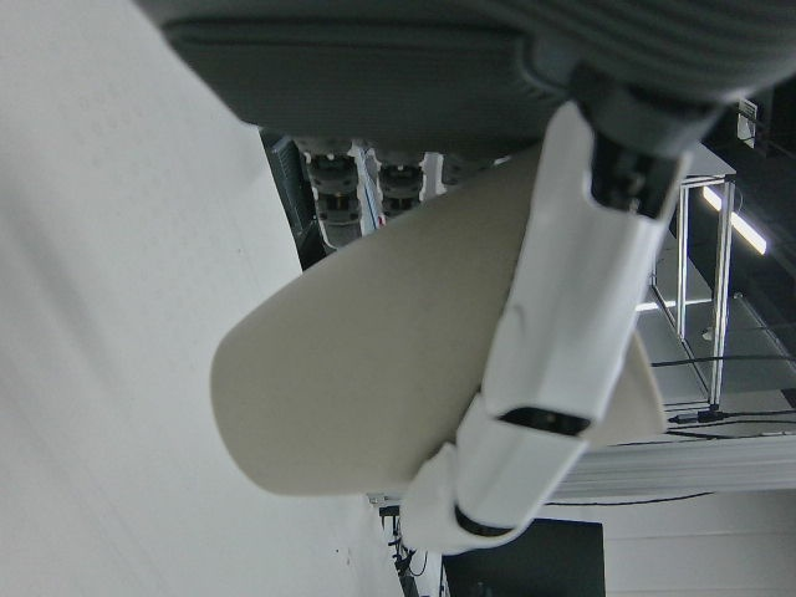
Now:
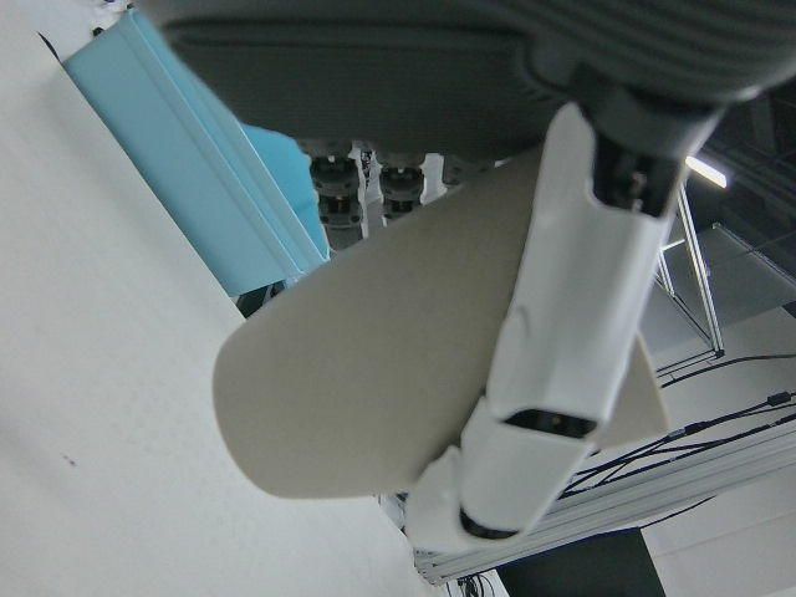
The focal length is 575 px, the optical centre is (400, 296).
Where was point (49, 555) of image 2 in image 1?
out of view
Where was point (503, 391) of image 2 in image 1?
moved
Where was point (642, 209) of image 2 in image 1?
on the gripper
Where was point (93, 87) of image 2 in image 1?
out of view
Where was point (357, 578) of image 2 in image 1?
hidden
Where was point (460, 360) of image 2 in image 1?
moved
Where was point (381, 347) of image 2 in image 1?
moved
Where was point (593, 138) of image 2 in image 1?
on the gripper
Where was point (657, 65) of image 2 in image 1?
on the gripper
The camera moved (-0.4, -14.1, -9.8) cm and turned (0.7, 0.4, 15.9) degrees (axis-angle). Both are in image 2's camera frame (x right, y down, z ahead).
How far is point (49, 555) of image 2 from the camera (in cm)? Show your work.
Same point in image 1: out of view, so can't triangulate
Depth by eye ≈ 34.5 cm
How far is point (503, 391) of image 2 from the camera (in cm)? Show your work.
Same point in image 1: it moved, so can't triangulate
Depth by eye ≈ 9.0 cm
